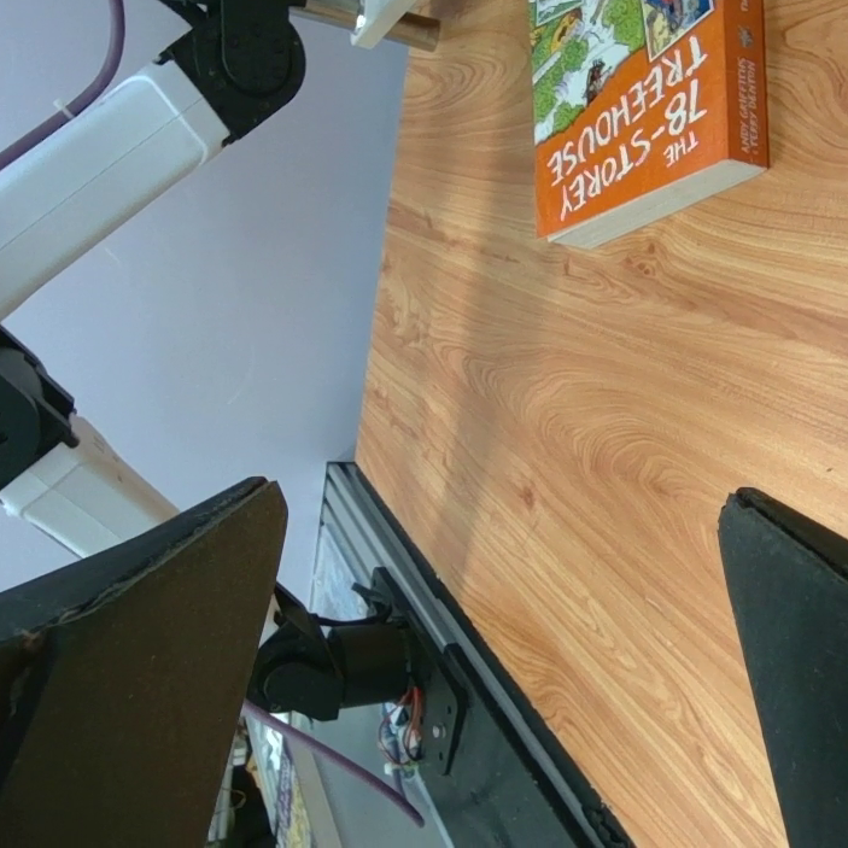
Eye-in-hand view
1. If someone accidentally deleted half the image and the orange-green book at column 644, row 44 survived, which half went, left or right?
left
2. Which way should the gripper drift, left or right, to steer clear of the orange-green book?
left
